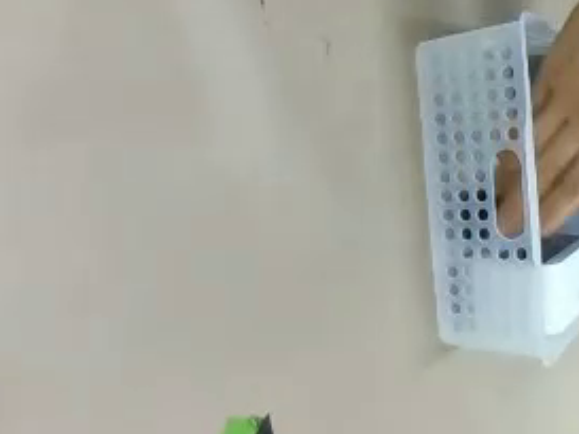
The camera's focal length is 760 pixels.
For this image, determine the depth of point [510, 115]. Give it in cm.
43.2
How much distance lies between point [32, 195] and point [276, 416], point to point? Give it in cm.
16.0
What's the spatial distance between point [132, 286] and point [370, 371]? Give it in cm.
17.7
Distance from camera: which is greater, point [132, 286] or point [276, 416]?
point [276, 416]
